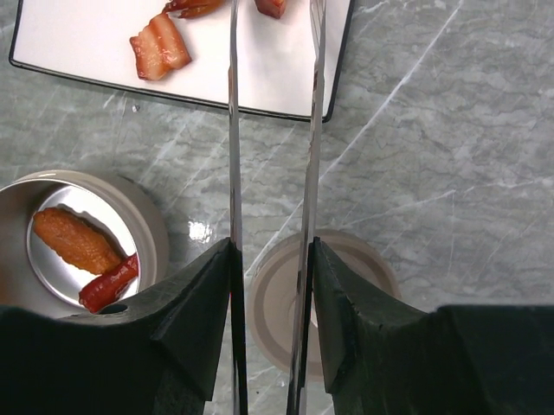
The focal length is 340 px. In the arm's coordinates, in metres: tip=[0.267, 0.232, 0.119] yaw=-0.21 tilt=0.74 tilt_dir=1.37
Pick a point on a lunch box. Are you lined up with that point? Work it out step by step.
Lunch box: at (149, 226)
Going straight down, the gripper lands at: (279, 210)
Error right in the picture ≈ -0.083 m
Error up in the picture ≈ -0.004 m
Picture right, in the arm's axes = (cos(yaw), sin(yaw)) = (cos(-0.21), sin(-0.21)) = (0.978, -0.208)
Picture up, in the arm's axes = (-sin(yaw), cos(yaw)) = (0.208, 0.978)
Move = error right × picture right + error up × picture up = -0.083 × (0.978, -0.208) + (-0.004) × (0.208, 0.978) = (-0.082, 0.013) m
Goal = tip + move = (0.267, 0.232) + (-0.082, 0.013) = (0.185, 0.245) m
Distance to move = √((-0.082)² + 0.013²) = 0.083 m
Lined up (within 0.02 m)? 0.083 ≥ 0.02, so no
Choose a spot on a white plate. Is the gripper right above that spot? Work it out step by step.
White plate: at (86, 43)
Going straight down, the gripper lands at: (279, 210)
Error right in the picture ≈ -0.128 m
Error up in the picture ≈ 0.116 m
Picture right, in the arm's axes = (cos(yaw), sin(yaw)) = (cos(-0.21), sin(-0.21)) = (0.978, -0.208)
Picture up, in the arm's axes = (-sin(yaw), cos(yaw)) = (0.208, 0.978)
Move = error right × picture right + error up × picture up = -0.128 × (0.978, -0.208) + 0.116 × (0.208, 0.978) = (-0.101, 0.140) m
Goal = tip + move = (0.267, 0.232) + (-0.101, 0.140) = (0.166, 0.372) m
Distance to move = √((-0.101)² + 0.140²) = 0.173 m
Lined up (within 0.02 m)? 0.173 ≥ 0.02, so no
